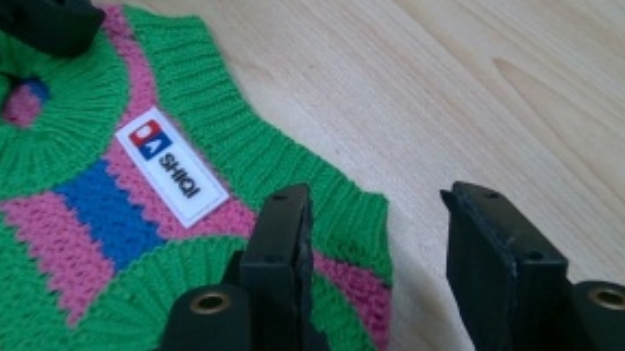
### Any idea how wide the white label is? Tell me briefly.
0.6 inches

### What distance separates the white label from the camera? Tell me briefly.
About 5.2 inches from the camera.

